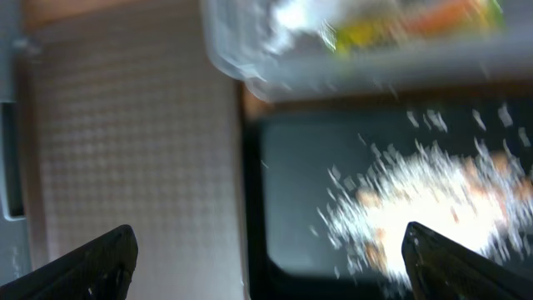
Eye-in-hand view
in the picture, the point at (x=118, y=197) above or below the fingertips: above
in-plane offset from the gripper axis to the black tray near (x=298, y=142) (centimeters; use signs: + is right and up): (+3.3, -3.5)
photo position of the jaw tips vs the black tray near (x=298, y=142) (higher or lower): lower
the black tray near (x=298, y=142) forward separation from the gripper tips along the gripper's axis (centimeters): 17.4
